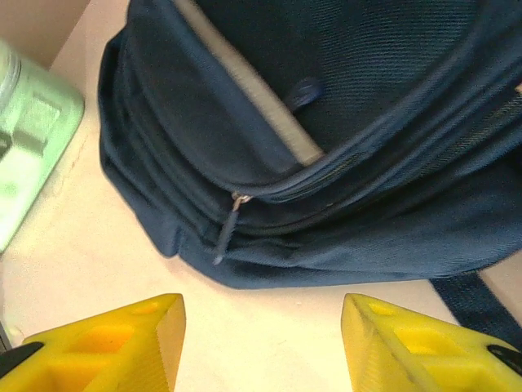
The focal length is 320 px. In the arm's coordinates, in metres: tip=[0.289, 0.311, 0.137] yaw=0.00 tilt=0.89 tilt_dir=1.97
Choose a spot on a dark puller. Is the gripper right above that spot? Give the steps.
Dark puller: at (228, 224)
Going straight down, the gripper lands at: (349, 309)
Gap right in the picture ≈ -0.048 m
Gap up in the picture ≈ 0.044 m
Picture right, in the arm's axes = (cos(yaw), sin(yaw)) = (cos(0.00), sin(0.00)) = (1.000, 0.000)
Picture up, in the arm's axes = (-sin(yaw), cos(yaw)) = (0.000, 1.000)
Move = gap right × picture right + gap up × picture up = -0.048 × (1.000, 0.000) + 0.044 × (0.000, 1.000) = (-0.048, 0.044) m
New position = tip + move = (0.289, 0.311) + (-0.048, 0.044) = (0.241, 0.355) m
Distance to move = √((-0.048)² + 0.044²) = 0.065 m
Lined up (within 0.02 m)? 0.065 ≥ 0.02, so no
